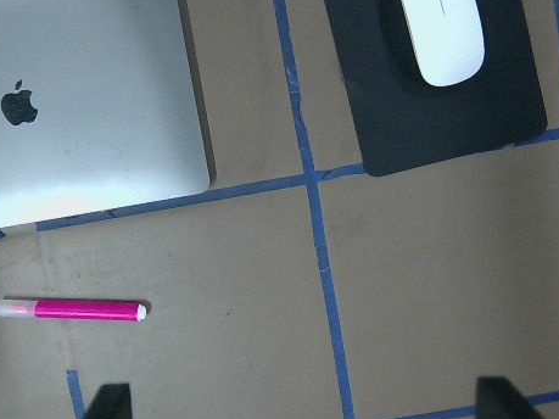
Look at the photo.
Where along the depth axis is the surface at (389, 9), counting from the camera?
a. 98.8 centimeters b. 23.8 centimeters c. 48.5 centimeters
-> c
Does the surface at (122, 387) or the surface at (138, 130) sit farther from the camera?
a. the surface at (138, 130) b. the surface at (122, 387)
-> a
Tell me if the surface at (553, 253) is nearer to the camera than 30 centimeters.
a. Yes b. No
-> b
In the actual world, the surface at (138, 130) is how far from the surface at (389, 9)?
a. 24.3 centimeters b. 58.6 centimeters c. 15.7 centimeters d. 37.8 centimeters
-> a
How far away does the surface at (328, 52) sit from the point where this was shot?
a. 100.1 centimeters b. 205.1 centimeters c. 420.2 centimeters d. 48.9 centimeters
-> d
